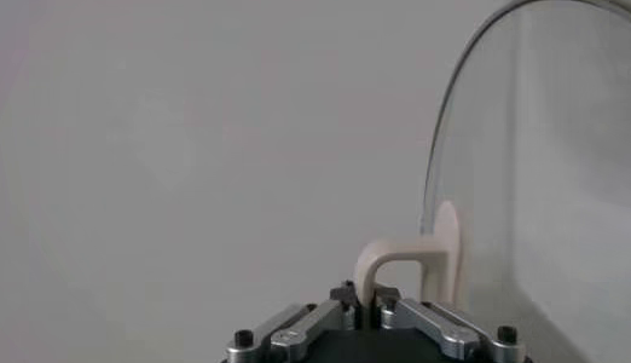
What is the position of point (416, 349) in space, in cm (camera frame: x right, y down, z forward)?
(4.1, 6.8, 15.6)

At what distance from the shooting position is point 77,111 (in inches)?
22.61

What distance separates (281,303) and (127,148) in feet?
1.045

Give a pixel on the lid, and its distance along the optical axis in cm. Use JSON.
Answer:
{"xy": [605, 190], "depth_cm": 35.9}

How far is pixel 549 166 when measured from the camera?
0.456 meters

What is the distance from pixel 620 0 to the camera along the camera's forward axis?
324mm

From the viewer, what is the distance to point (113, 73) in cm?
56.3

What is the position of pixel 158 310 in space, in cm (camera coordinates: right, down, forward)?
(-24.2, 20.0, 62.4)

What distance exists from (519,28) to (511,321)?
0.441 meters

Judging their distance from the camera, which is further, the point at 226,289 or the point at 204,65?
the point at 226,289

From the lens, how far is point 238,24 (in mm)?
546

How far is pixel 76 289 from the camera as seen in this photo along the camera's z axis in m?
0.622

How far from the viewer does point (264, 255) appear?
603mm

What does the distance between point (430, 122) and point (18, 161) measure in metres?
0.589

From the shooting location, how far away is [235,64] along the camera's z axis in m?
0.555

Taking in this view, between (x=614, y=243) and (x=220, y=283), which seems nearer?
(x=614, y=243)

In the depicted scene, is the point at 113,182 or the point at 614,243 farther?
the point at 113,182

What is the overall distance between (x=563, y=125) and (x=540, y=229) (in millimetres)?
138
